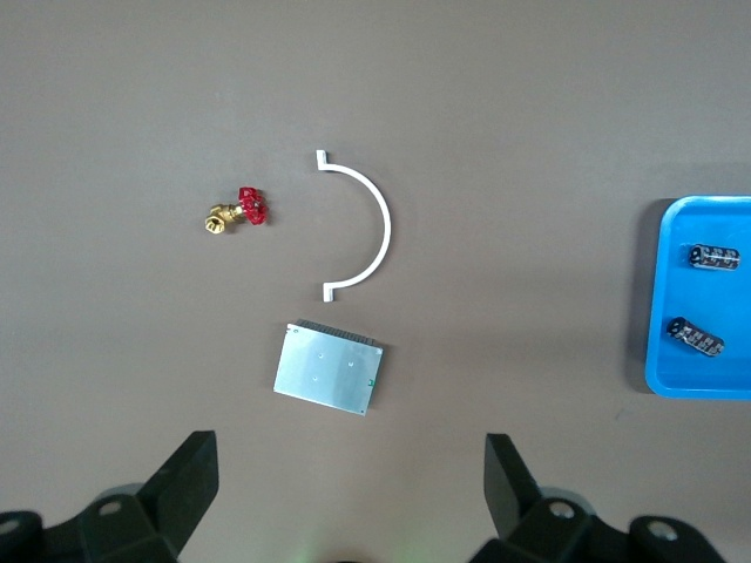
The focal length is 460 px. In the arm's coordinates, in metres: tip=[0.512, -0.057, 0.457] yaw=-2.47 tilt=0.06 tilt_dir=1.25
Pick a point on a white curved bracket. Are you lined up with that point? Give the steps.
White curved bracket: pixel (330, 286)
Spot straight below the gripper: (389, 290)
Offset right in the picture: about -0.077 m
Offset up in the picture: about 0.009 m
Picture right, in the arm's axes = (cos(yaw), sin(yaw)) = (cos(-2.47), sin(-2.47)) = (-0.783, -0.622)
Picture up, in the arm's axes = (-sin(yaw), cos(yaw)) = (0.622, -0.783)
Move = offset right * picture right + offset up * picture up = -0.077 * (-0.783, -0.622) + 0.009 * (0.622, -0.783) = (0.066, 0.041) m
Goal = tip + move = (0.512, -0.057) + (0.066, 0.041) = (0.578, -0.016) m
Distance to move = sqrt(0.066^2 + 0.041^2) = 0.078 m
Lined up (within 0.02 m)? 0.078 >= 0.02, so no
